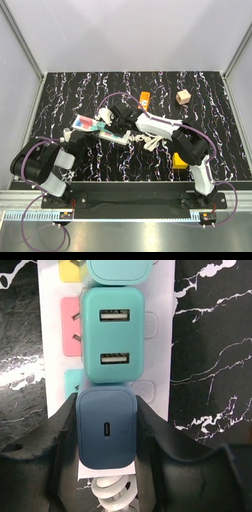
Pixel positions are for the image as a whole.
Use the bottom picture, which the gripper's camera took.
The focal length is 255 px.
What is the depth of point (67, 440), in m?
0.098
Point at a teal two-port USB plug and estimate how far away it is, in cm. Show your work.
Location: (113, 335)
Endpoints: (113, 287), (113, 383)
Size in the image = 383 − 287 = 96 px
Physical size ≈ 4.3 cm
Depth = focal length × physical size / size in the image = 255 × 4.3 / 96 = 11.4 cm
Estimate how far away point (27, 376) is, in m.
0.180
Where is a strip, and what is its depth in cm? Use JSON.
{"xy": [160, 348], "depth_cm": 15.7}
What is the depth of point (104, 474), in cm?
18.0
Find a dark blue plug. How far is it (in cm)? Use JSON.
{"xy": [107, 432], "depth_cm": 12.5}
